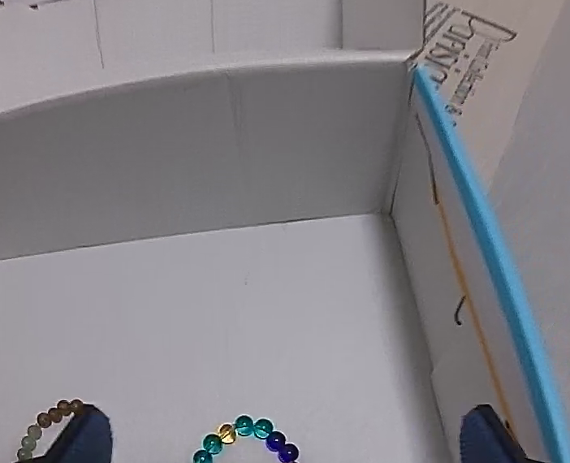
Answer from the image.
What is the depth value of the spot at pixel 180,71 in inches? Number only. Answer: 9.2
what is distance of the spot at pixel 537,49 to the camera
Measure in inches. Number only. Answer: 18.3
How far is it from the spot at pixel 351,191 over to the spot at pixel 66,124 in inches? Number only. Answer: 6.8
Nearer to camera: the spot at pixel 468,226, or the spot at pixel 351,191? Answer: spot at pixel 468,226
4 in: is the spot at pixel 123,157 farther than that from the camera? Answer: yes
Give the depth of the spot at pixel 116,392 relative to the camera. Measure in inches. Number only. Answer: 10.3
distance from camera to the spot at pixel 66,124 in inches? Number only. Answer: 9.6
